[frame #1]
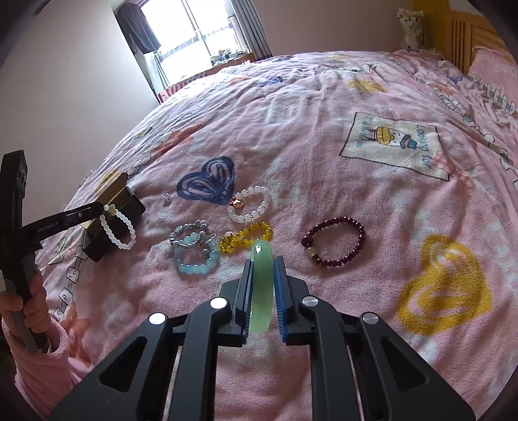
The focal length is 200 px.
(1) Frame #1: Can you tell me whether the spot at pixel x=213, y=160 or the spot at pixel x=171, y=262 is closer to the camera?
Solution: the spot at pixel x=171, y=262
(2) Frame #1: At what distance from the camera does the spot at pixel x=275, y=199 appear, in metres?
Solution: 0.274 m
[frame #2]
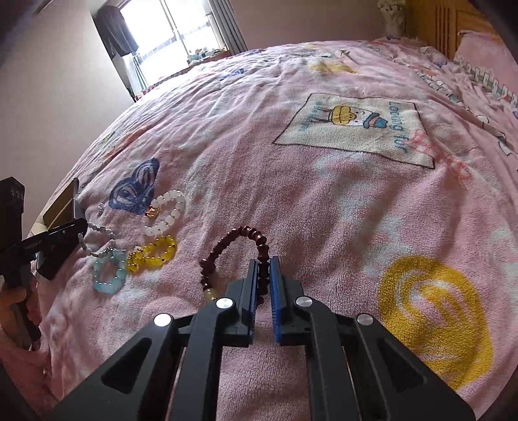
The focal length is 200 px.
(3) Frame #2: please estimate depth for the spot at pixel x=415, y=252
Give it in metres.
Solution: 0.105 m
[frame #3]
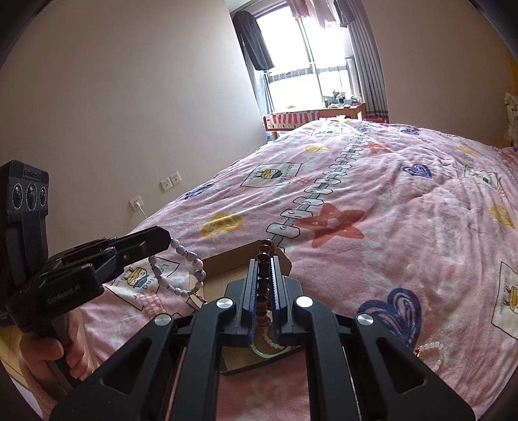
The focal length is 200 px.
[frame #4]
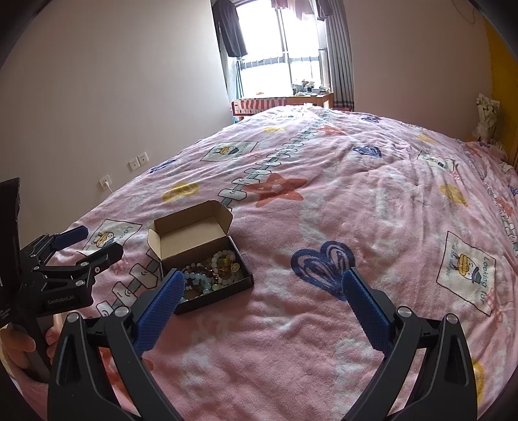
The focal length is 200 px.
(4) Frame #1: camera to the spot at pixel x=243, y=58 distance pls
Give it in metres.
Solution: 1.658 m
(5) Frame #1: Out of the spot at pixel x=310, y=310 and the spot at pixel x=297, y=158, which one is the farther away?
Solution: the spot at pixel x=297, y=158
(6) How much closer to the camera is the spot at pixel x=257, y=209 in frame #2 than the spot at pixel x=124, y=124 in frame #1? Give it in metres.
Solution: 1.301 m
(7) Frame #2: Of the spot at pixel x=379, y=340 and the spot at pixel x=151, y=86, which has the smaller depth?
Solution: the spot at pixel x=379, y=340
